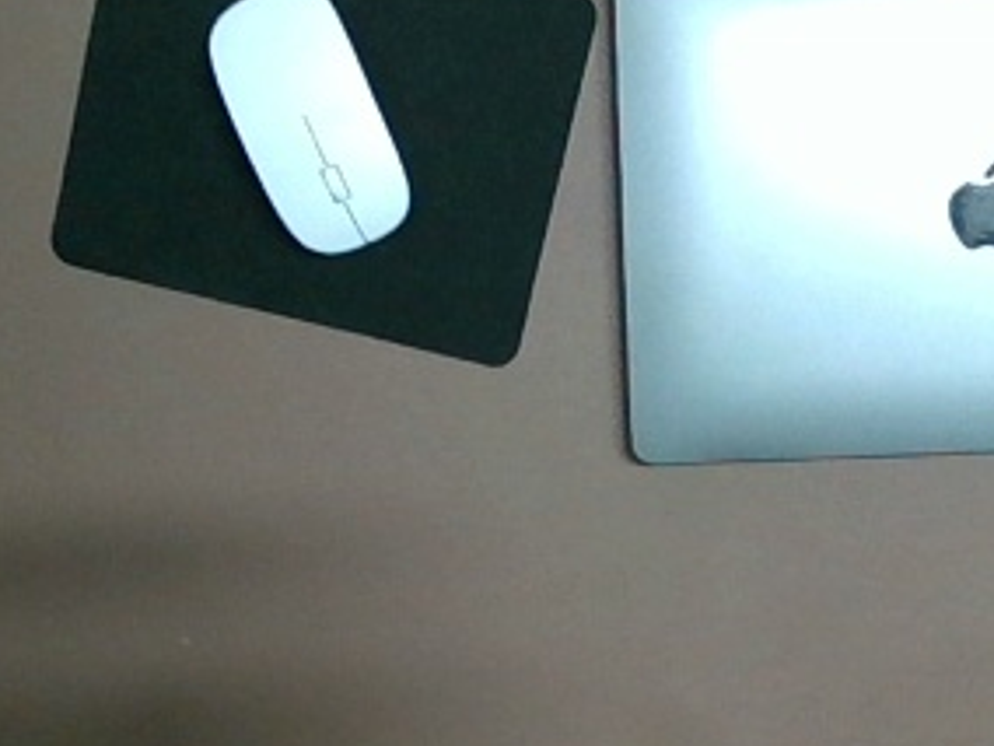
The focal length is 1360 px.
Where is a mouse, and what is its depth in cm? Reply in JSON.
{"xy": [281, 54], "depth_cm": 55.0}
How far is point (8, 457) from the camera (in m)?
0.592
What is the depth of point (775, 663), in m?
0.604
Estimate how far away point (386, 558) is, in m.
0.598
